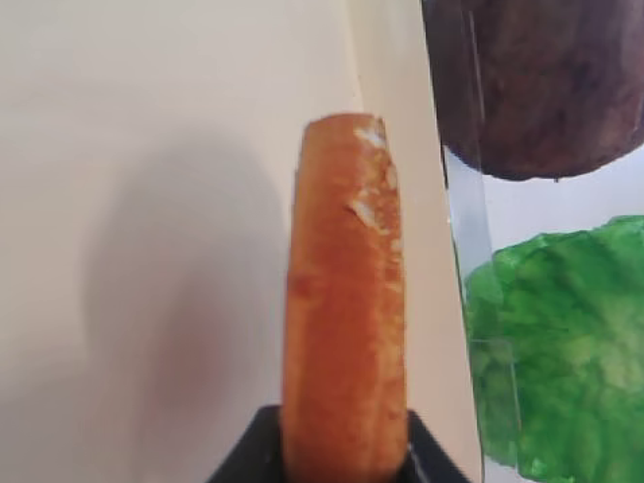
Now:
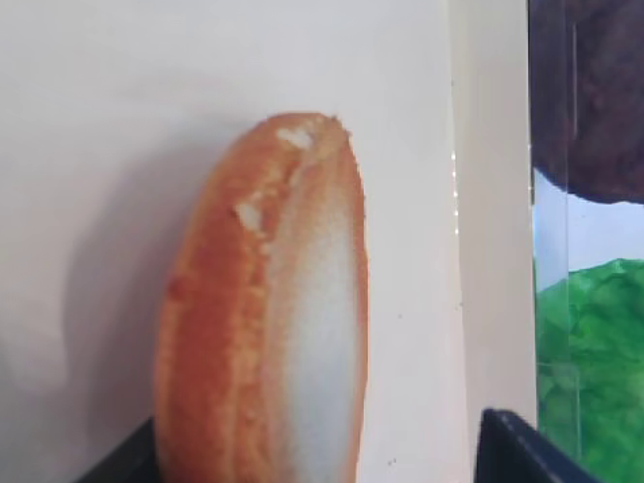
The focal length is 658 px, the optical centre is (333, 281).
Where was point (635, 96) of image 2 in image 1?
[532, 76]
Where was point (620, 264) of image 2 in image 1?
[543, 238]
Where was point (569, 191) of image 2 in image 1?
[483, 172]
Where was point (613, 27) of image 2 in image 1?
[506, 11]
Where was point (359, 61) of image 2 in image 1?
[255, 62]
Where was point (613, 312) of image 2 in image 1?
[540, 285]
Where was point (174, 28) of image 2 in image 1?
[53, 44]
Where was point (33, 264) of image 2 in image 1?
out of view
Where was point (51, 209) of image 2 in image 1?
out of view
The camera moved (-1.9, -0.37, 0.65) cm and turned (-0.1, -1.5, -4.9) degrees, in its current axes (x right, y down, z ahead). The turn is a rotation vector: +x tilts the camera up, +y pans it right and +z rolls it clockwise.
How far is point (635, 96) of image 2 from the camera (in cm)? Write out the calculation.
Match in image 1: (532, 76)
Lens distortion: small
With the camera's turn undone = (532, 76) rotated by (0.1, 1.5, 4.9) degrees = (568, 92)
Shift in x = 568 − 635 = -67 px
Pixels from centre = 568 − 333 = 235 px
Depth = (focal length × move right − pixels from centre × move ahead) ÷ shift = (658 × (-1.9) − 235 × 0.65) ÷ (-67) = (-1250.2 − 152.75) ÷ (-67) = -1402.95 ÷ (-67) = 20.9 cm
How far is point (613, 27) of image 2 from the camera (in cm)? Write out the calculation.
Match in image 1: (506, 11)
Lens distortion: small
With the camera's turn undone = (506, 11) rotated by (0.1, 1.5, 4.9) degrees = (547, 24)
Shift in x = 547 − 613 = -66 px
Pixels from centre = 547 − 333 = 214 px
Depth = (focal length × move right − pixels from centre × move ahead) ÷ shift = (658 × (-1.9) − 214 × 0.65) ÷ (-66) = (-1250.2 − 139.1) ÷ (-66) = -1389.3 ÷ (-66) = 21.1 cm
